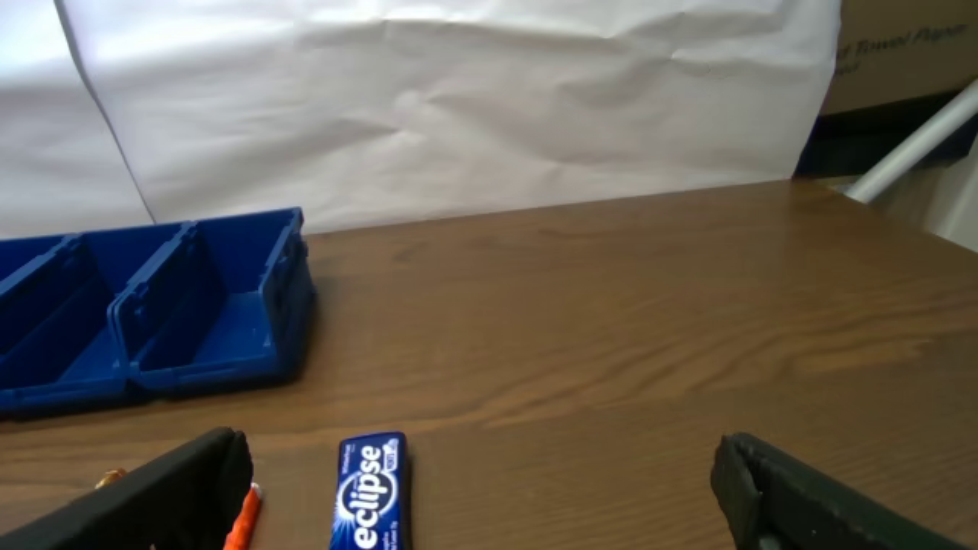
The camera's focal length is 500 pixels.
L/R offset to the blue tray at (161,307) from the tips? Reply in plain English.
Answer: 24.7 cm to the left or so.
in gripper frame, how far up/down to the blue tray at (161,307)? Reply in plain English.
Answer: Move 12.0 cm down.
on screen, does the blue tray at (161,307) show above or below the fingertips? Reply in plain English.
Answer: The blue tray at (161,307) appears above the fingertips in the picture.
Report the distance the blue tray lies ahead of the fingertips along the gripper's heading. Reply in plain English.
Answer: I'd say 23.8 cm.
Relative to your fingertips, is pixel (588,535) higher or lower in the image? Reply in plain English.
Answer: In the image, pixel (588,535) appears lower than the fingertips.
